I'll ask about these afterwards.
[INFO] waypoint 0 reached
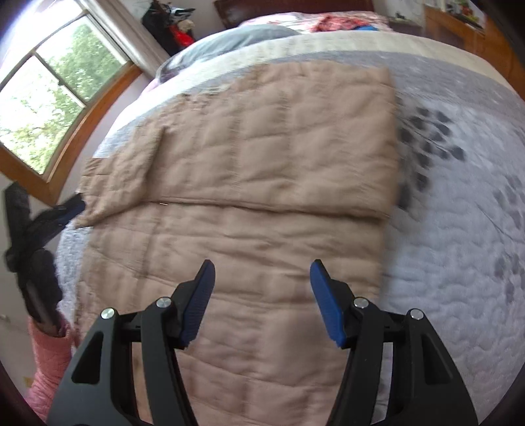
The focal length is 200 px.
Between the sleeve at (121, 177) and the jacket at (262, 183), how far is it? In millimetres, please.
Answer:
260
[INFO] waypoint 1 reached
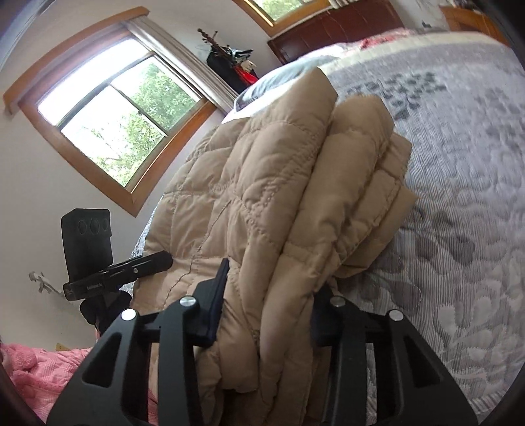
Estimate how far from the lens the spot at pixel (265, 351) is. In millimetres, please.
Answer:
75
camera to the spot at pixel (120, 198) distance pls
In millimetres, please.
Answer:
1299
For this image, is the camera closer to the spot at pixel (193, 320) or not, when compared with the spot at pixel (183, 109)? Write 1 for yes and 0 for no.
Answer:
1
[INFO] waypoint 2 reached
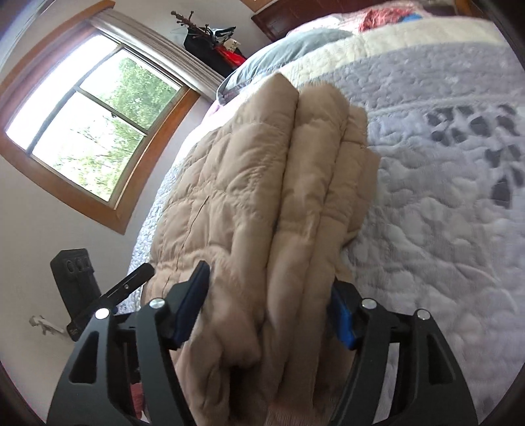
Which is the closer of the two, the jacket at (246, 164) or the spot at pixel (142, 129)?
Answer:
jacket at (246, 164)
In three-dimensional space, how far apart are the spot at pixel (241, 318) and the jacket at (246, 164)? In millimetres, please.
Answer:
79
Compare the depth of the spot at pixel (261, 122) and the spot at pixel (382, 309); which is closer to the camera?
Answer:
spot at pixel (382, 309)
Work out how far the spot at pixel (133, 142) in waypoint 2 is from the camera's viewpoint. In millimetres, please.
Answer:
1339
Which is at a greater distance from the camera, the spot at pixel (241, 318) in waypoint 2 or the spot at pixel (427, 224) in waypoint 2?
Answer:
spot at pixel (427, 224) in waypoint 2
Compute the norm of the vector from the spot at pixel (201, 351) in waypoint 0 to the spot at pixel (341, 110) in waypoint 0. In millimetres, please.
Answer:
260
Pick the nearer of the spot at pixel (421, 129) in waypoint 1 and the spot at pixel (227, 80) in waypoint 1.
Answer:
spot at pixel (421, 129) in waypoint 1
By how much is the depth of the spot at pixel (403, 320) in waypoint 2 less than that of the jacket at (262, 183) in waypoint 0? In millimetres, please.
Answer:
114
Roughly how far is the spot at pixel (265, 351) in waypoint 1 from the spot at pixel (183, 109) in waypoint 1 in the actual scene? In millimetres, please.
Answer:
2291
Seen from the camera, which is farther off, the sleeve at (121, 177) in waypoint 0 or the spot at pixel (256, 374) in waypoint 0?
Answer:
sleeve at (121, 177) in waypoint 0
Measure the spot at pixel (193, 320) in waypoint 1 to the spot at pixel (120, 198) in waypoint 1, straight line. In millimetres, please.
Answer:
1657
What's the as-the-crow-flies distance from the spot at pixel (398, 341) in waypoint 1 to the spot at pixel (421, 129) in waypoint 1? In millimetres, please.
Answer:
216
